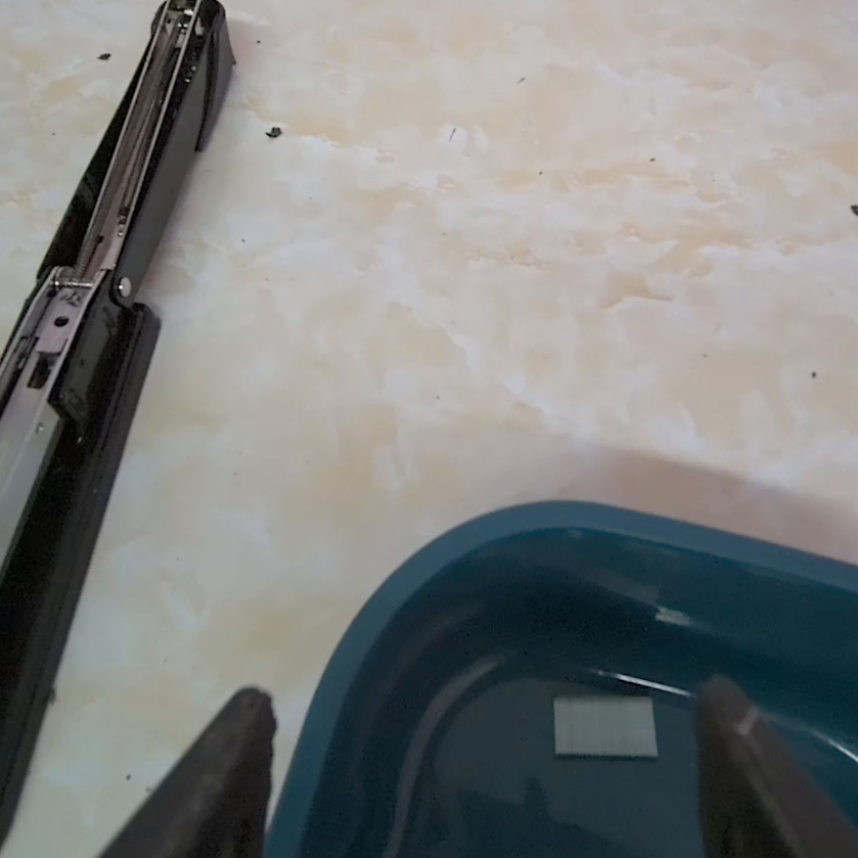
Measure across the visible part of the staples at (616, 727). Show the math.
Actual span ≈ 2.6 cm
Opposite edges: (554, 727), (656, 727)
Apparent span = 656 - 554 = 102 px
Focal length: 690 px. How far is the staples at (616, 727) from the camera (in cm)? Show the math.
Depth = focal length * actual span / apparent span = 690 * 2.6 / 102 = 17.6 cm
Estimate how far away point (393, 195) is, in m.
0.28
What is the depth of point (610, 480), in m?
0.22
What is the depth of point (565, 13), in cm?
34.9
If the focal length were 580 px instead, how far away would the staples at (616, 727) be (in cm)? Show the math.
Depth = focal length * actual span / apparent span = 580 * 2.6 / 102 = 14.8 cm
